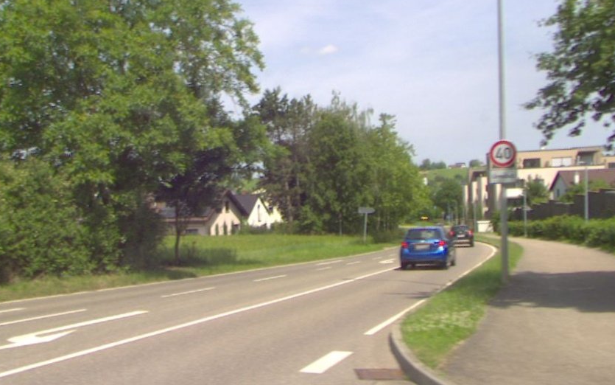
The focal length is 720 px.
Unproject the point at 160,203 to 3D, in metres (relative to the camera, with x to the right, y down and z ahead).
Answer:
(-5.49, 0.37, 26.52)

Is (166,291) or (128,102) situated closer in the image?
(166,291)

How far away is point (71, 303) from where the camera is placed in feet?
49.3

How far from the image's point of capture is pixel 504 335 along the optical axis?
935 centimetres

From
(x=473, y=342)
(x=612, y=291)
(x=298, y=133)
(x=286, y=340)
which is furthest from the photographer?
(x=298, y=133)

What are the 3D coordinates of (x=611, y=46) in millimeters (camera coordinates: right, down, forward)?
(4057, -1875, 10525)

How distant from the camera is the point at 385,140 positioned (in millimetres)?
75541

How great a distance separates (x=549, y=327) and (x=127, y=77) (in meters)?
15.4

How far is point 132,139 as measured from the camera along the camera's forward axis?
810 inches

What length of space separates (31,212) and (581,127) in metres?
13.1

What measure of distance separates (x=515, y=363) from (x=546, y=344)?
4.62ft

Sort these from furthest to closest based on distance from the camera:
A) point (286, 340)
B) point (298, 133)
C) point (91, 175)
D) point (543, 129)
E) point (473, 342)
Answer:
point (298, 133) > point (91, 175) > point (543, 129) > point (286, 340) > point (473, 342)

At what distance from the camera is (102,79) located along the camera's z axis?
23.6m

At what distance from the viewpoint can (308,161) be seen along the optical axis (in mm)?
75900

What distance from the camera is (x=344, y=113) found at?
71.9 metres

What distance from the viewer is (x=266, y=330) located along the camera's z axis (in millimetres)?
11013

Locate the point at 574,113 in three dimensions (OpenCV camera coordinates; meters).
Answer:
(4.38, -1.24, 12.79)

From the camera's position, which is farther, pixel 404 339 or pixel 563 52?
pixel 563 52

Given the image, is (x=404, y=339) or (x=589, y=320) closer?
(x=404, y=339)

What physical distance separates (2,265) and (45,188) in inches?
107

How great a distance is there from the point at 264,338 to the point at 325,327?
5.03 feet

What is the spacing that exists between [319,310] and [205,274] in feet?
41.7

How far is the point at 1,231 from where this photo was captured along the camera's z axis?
16728mm
